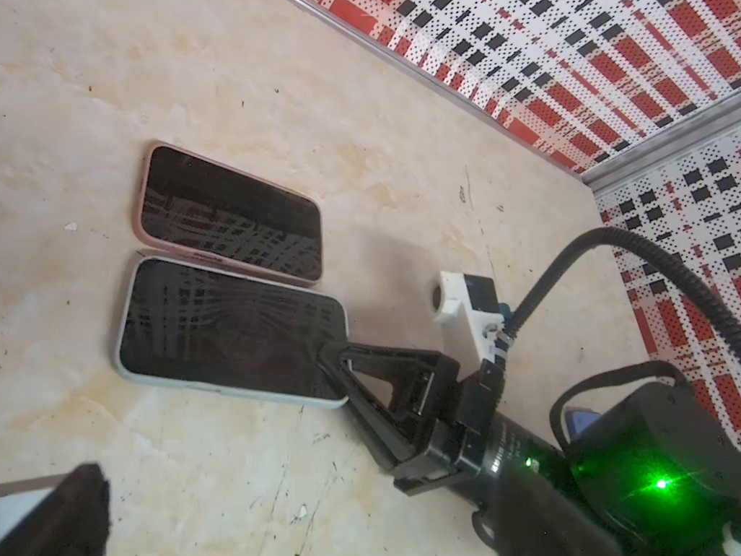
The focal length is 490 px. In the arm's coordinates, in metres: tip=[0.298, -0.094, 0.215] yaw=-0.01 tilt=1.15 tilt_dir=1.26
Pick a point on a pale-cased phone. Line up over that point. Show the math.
Pale-cased phone: at (231, 329)
Where the gripper would land: (64, 544)
Gap right in the picture ≈ 0.075 m
Gap up in the picture ≈ 0.113 m
Picture right, in the arm's axes = (cos(yaw), sin(yaw)) = (cos(-0.01), sin(-0.01)) = (1.000, -0.010)
Picture up, in the arm's axes = (-sin(yaw), cos(yaw)) = (0.010, 1.000)
Move = gap right × picture right + gap up × picture up = 0.075 × (1.000, -0.010) + 0.113 × (0.010, 1.000) = (0.076, 0.112) m
Target = tip + move = (0.298, -0.094) + (0.076, 0.112) = (0.374, 0.018) m
Length of the move = √(0.076² + 0.112²) = 0.135 m
Lined up to begin with (within 0.02 m)? 0.135 ≥ 0.02, so no
